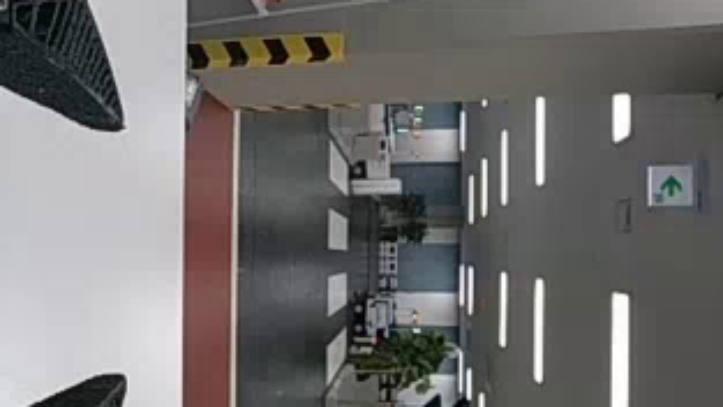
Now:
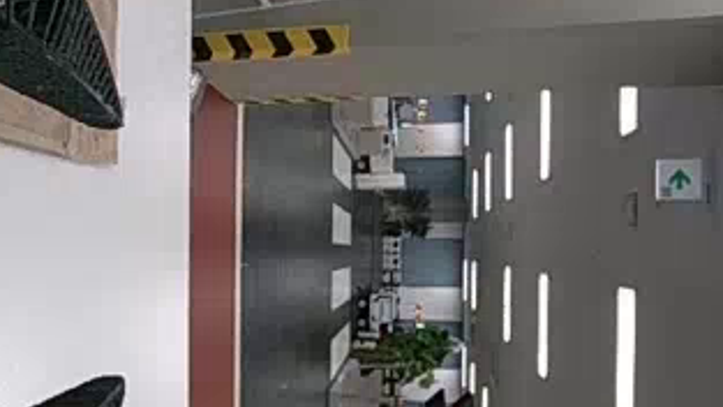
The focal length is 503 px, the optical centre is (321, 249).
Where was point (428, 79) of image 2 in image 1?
[425, 87]
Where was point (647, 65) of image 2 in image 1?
[639, 73]
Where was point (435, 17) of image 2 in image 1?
[429, 25]
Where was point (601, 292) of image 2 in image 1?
[597, 297]
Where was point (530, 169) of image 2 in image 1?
[525, 175]
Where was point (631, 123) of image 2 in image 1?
[624, 130]
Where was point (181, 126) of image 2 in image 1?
[176, 134]
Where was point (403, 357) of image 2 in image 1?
[399, 362]
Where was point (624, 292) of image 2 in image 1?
[618, 297]
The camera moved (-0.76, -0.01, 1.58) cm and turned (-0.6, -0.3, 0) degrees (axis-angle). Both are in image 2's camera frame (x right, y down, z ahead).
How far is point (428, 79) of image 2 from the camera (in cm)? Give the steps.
In image 1: (425, 87)
Lens distortion: small
Corrected for the turn = (425, 87) rotated by (0.6, 0.3, 0) degrees = (428, 81)
Parallax in y = 81 - 79 = 2 px, too small to triangulate
Estimated depth ~ 258.9 cm
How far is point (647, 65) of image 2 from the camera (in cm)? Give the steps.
In image 1: (639, 73)
Lens distortion: small
Corrected for the turn = (639, 73) rotated by (0.6, 0.3, 0) degrees = (644, 66)
Parallax in x = 644 - 647 = -3 px, too small to triangulate
Estimated depth ~ 234.4 cm
